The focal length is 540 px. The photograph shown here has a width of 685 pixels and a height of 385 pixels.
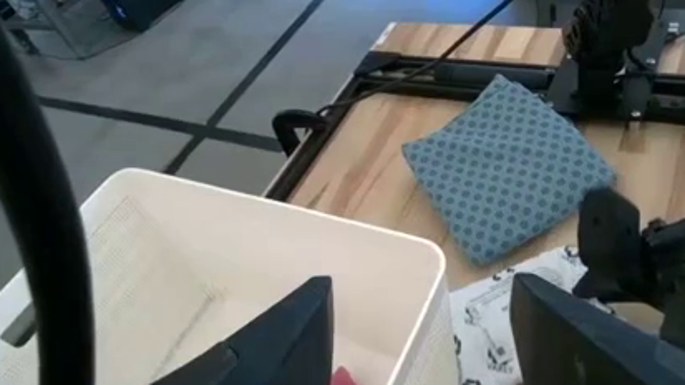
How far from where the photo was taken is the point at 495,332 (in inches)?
20.65

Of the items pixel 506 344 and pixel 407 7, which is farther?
pixel 407 7

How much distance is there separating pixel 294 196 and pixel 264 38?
231.7cm

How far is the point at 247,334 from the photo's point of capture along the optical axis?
0.079 meters

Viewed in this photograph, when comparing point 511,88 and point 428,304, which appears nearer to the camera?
point 428,304

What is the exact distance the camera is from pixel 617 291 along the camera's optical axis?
1.394 feet

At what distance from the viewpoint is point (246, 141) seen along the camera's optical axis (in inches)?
92.46

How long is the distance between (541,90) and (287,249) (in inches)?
18.30

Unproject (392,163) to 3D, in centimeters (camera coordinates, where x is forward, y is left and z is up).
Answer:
(76.5, -7.2, 4.1)

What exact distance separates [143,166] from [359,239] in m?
2.217

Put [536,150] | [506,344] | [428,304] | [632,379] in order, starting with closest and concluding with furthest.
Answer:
[632,379]
[428,304]
[506,344]
[536,150]

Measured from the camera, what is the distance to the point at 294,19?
2.968 meters

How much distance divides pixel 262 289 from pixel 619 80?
20.94 inches

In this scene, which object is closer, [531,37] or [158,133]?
[531,37]

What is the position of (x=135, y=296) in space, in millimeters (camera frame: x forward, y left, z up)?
(597, 225, -113)

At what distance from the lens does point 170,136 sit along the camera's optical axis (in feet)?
8.394

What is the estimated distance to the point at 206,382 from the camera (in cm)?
6.4

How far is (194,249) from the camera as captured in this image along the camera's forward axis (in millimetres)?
624

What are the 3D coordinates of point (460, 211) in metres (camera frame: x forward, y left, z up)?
(0.626, -0.139, -0.023)

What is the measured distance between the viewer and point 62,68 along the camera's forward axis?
3.406m

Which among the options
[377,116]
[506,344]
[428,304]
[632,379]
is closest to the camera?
[632,379]

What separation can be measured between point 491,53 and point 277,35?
2.197 meters

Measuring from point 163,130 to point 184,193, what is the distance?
220.4 cm
